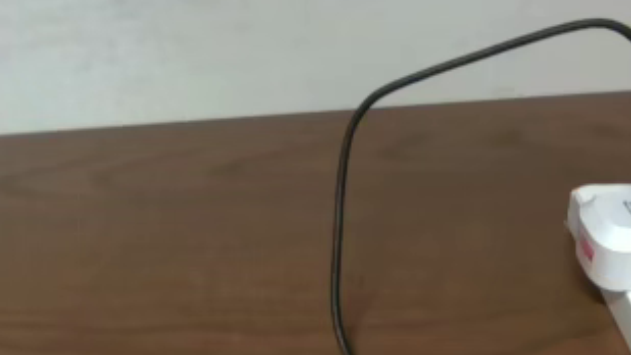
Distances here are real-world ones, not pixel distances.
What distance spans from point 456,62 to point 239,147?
201mm

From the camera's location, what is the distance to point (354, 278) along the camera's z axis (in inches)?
15.26

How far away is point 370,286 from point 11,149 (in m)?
0.412

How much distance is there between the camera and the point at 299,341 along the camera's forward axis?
0.345 metres

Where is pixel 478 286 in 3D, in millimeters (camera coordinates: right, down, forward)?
(91, 61, 367)

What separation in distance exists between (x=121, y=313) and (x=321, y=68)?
1.027 feet

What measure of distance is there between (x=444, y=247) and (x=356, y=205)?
0.079 metres

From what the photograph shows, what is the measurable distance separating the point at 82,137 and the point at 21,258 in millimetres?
199

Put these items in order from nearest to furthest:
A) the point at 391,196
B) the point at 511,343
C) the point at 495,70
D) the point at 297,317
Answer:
the point at 511,343, the point at 297,317, the point at 391,196, the point at 495,70

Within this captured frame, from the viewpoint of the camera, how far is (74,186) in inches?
21.29

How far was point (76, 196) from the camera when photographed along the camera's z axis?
1.712ft

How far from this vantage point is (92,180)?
544 millimetres

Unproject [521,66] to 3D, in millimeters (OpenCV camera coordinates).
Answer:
(185, -99, 600)

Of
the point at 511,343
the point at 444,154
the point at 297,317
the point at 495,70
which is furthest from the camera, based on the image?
the point at 495,70

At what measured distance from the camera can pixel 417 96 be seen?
61.7cm

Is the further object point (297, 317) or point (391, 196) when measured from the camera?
point (391, 196)

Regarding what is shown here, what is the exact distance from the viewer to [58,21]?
0.604m

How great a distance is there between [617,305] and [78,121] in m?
0.515

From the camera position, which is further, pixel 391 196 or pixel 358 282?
pixel 391 196

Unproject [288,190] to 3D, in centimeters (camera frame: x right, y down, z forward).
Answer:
(-1.9, 1.0, 48.7)

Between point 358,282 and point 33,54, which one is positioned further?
point 33,54

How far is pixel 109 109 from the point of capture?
644mm

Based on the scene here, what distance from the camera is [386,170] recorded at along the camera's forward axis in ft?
1.619
